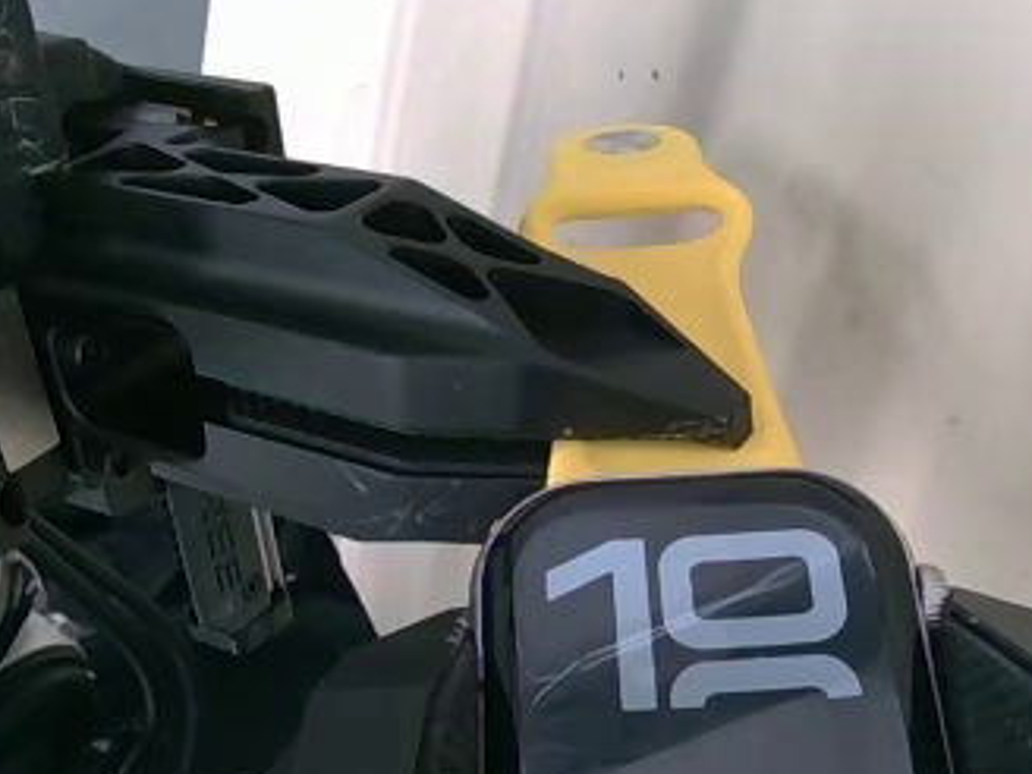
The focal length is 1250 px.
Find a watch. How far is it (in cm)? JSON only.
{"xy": [718, 722], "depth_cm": 9.2}
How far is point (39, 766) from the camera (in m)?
0.333
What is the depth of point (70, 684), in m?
0.335
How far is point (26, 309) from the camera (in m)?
0.130
